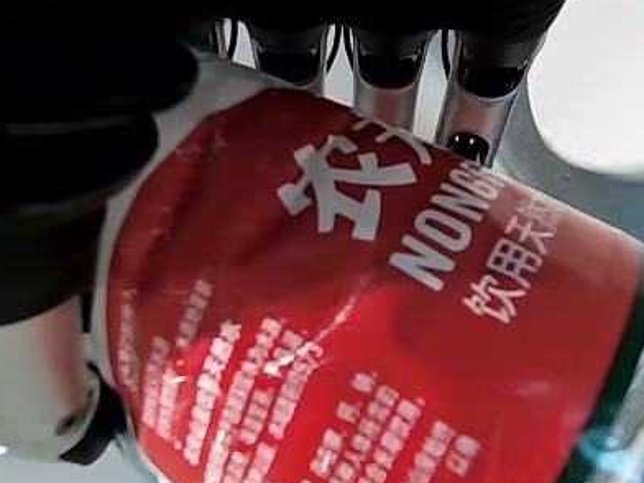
camera range to the spot at (196, 375):
7.2 centimetres
the spot at (447, 207) depth (from camera):
7.7 centimetres
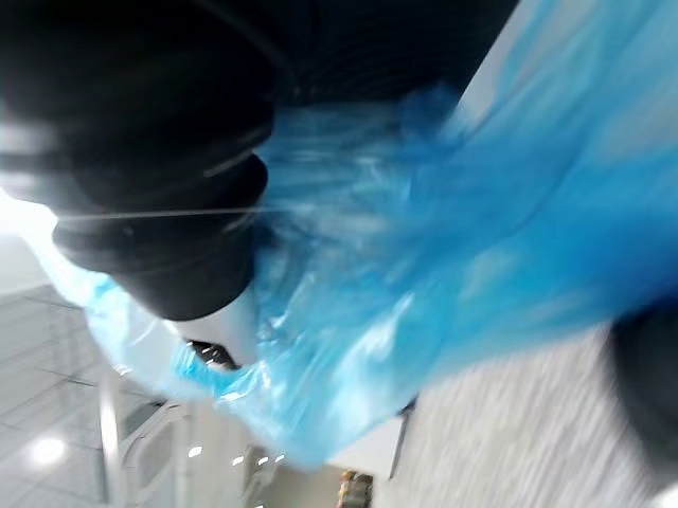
camera range to the spot at (42, 112):
9.9 centimetres
the spot at (69, 53) depth (from camera):
9.1 centimetres
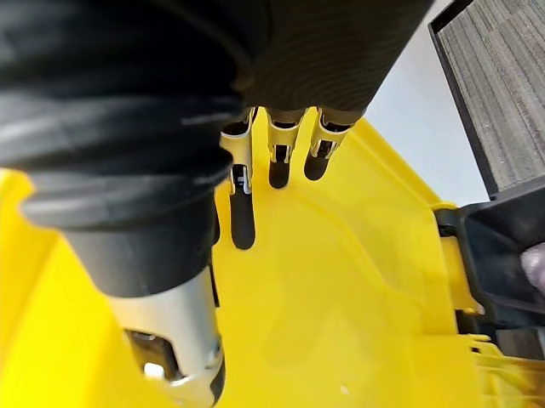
camera range to the spot at (440, 289):
22.9 centimetres
the spot at (187, 336) depth (from camera):
6.1 centimetres
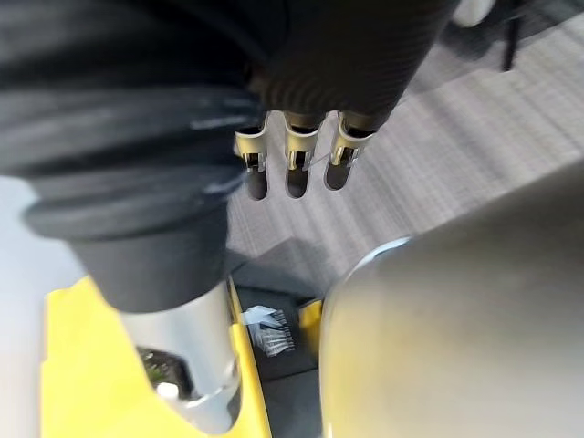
camera range to the spot at (382, 274):
13.6 centimetres
the spot at (580, 213) depth (from camera):
8.4 centimetres
